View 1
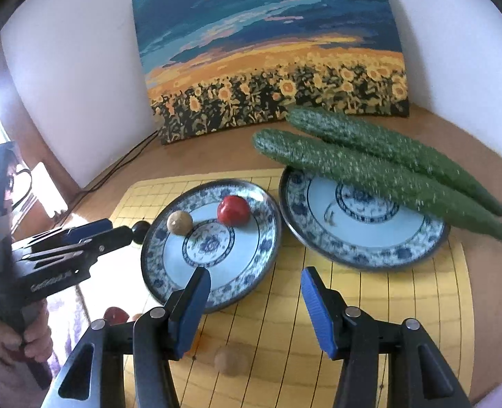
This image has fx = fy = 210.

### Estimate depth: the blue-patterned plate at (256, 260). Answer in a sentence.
The range from the camera to the blue-patterned plate at (256, 260) is 16.9 centimetres.

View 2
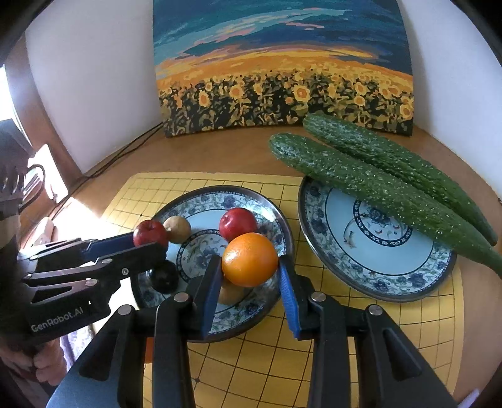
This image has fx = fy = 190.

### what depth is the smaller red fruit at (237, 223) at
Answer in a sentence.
The smaller red fruit at (237, 223) is at a depth of 14.4 centimetres.

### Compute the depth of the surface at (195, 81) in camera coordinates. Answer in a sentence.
The distance from the camera to the surface at (195, 81) is 28.4 centimetres.

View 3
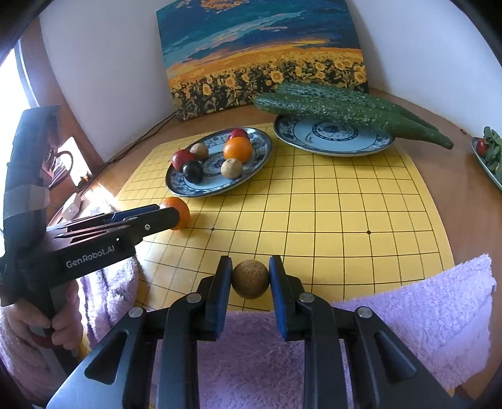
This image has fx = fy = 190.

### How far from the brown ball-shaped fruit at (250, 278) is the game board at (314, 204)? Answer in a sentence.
The direct distance between the game board at (314, 204) and the brown ball-shaped fruit at (250, 278) works out to 9.9 centimetres.

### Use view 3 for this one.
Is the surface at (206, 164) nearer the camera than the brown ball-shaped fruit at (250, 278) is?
no

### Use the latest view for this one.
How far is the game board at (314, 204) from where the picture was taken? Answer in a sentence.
From where the picture was taken, the game board at (314, 204) is about 17.2 centimetres away.

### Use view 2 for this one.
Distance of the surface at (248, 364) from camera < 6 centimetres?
no

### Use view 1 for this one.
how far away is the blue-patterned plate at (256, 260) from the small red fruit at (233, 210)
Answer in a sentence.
Measured point to point, the small red fruit at (233, 210) and the blue-patterned plate at (256, 260) are 4.8 centimetres apart.

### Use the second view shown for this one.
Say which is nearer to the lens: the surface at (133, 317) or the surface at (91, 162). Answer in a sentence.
Comparing the surface at (133, 317) with the surface at (91, 162), the nearer to the camera is the surface at (133, 317).

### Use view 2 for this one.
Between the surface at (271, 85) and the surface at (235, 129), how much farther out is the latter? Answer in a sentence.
Relative to the surface at (271, 85), the surface at (235, 129) is further back by 5.4 centimetres.

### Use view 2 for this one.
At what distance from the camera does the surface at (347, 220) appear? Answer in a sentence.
The surface at (347, 220) is at a depth of 15.8 centimetres.

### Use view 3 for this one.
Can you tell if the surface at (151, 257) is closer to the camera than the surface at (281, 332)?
no

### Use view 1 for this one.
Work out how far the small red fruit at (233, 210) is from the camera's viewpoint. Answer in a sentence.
Looking through the camera, the small red fruit at (233, 210) is about 18.5 centimetres away.

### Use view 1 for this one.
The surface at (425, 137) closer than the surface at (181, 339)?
no

